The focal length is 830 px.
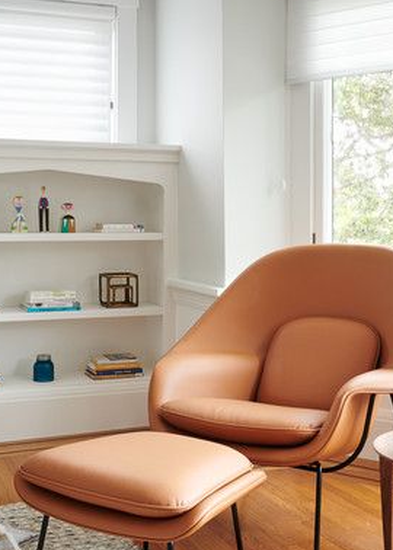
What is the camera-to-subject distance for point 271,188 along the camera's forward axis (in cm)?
392

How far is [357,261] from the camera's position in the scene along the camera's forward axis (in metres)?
3.03

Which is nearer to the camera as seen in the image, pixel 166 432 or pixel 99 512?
pixel 99 512

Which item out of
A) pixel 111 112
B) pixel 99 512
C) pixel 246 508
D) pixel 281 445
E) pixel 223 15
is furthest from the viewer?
pixel 111 112

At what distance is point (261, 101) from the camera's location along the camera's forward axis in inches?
152

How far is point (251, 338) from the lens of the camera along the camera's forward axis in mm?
3137

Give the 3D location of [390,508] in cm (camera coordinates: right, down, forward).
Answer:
(55, 67, 242)

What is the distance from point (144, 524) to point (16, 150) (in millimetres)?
2309

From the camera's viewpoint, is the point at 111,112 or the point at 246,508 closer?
the point at 246,508

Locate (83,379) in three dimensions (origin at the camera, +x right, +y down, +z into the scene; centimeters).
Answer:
(-57, 52, 425)

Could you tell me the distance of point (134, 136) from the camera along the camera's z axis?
4456 millimetres

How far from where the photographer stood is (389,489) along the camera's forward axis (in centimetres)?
238

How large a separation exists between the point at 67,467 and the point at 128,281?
7.31 feet

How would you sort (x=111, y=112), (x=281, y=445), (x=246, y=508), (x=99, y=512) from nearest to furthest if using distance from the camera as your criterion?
1. (x=99, y=512)
2. (x=281, y=445)
3. (x=246, y=508)
4. (x=111, y=112)

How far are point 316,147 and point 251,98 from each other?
0.39 m

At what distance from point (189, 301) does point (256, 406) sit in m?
1.43

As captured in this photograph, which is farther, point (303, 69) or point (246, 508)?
point (303, 69)

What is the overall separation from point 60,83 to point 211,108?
0.95m

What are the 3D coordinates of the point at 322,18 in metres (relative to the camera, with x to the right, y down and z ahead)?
(0.57, -1.17, 3.74)

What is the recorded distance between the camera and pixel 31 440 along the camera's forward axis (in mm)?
4002

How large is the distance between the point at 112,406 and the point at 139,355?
44 centimetres

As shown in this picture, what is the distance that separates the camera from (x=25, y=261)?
14.1ft

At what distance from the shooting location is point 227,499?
2193 millimetres
